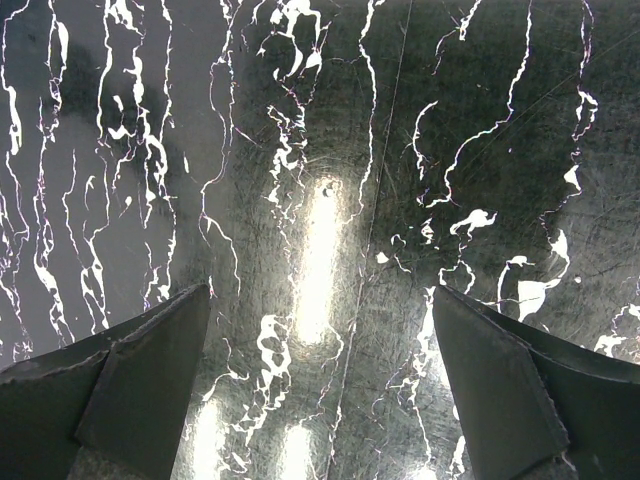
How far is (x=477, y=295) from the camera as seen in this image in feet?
0.69

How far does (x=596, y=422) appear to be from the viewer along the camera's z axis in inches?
2.42

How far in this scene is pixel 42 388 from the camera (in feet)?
0.20

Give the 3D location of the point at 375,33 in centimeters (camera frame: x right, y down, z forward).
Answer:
(2.7, -11.1, 20.4)

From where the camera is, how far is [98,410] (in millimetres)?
77

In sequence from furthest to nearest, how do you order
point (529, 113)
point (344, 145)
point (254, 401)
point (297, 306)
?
1. point (254, 401)
2. point (297, 306)
3. point (344, 145)
4. point (529, 113)

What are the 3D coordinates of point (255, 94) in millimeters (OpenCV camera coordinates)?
(-41, -90, 233)

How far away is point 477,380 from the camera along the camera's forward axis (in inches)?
4.26

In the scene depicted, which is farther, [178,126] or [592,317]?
[178,126]

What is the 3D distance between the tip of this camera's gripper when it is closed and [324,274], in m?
0.09

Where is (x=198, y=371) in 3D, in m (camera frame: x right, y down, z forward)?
(-0.093, 0.095, 0.290)

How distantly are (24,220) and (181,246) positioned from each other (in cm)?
16.3

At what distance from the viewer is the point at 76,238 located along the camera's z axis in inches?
12.13

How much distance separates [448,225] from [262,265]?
118 mm

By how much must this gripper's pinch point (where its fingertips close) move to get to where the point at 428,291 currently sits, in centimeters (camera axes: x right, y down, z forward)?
(6.0, 0.7, 7.0)

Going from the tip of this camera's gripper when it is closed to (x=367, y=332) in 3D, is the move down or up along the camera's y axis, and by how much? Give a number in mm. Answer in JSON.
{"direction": "down", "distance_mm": 34}

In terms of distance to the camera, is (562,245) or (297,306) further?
(297,306)

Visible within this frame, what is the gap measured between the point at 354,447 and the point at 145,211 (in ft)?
0.71

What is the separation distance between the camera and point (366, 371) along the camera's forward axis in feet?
0.79

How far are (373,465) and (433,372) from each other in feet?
0.26

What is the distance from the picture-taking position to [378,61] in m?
0.21

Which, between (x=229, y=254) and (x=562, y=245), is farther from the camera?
(x=229, y=254)

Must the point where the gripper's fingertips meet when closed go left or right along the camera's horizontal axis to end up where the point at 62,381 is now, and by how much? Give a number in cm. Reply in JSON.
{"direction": "left", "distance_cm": 4.3}

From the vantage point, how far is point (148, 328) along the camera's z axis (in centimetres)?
10.1

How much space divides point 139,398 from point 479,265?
0.17 metres

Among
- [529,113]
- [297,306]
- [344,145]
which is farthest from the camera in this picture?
[297,306]

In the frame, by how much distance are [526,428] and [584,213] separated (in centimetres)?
14.3
